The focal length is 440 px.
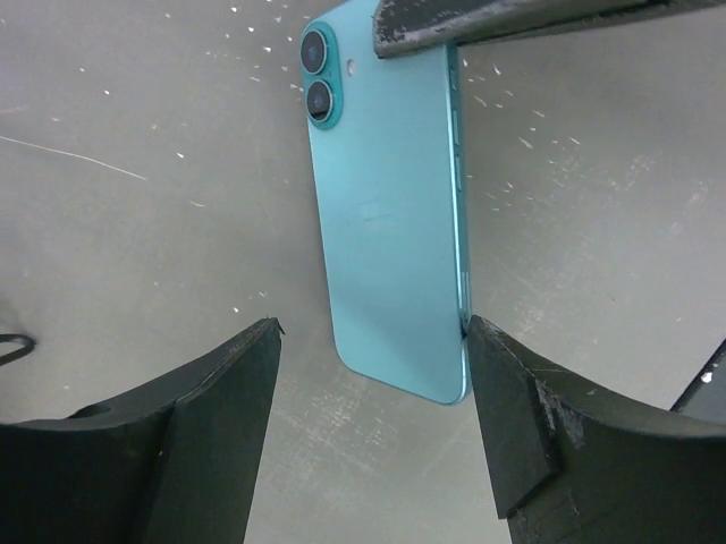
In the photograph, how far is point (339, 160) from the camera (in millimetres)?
172

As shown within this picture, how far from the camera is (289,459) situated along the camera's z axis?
0.729ft

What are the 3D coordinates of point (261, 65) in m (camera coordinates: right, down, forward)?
(-0.049, -0.094, 0.199)

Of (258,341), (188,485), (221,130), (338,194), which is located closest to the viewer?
(188,485)

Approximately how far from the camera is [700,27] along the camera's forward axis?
172mm

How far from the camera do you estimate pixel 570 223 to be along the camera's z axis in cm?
18.9

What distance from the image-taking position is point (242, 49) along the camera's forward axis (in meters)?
0.20

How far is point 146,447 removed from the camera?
6.5cm

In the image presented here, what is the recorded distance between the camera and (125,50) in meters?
0.21

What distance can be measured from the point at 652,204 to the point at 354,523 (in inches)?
7.99

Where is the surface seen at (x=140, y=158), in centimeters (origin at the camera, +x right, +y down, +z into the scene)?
(-11.1, -5.6, 21.3)

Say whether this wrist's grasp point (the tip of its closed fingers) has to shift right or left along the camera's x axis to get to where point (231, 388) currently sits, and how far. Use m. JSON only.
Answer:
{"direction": "left", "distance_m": 0.032}

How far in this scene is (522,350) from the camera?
11.1 centimetres

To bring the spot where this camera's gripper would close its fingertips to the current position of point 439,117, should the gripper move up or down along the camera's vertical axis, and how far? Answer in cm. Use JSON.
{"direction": "up", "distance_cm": 6.7}

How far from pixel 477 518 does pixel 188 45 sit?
26.1cm

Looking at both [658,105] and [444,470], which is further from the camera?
[444,470]

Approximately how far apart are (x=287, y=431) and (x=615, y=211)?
18.2 cm

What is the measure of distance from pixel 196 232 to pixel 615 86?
0.642 feet

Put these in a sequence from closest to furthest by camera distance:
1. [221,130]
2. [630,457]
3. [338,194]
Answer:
1. [630,457]
2. [338,194]
3. [221,130]

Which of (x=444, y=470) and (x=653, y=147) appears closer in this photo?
(x=653, y=147)

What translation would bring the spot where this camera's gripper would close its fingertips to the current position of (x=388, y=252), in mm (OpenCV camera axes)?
(6, -27, 16)

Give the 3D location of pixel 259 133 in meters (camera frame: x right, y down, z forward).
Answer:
(-0.050, -0.064, 0.203)

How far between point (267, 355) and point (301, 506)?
131 mm

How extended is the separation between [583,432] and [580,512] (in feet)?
0.05

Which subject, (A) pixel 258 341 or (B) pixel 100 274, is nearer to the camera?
(A) pixel 258 341

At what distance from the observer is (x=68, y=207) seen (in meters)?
0.22

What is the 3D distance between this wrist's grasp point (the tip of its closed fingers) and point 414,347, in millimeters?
26
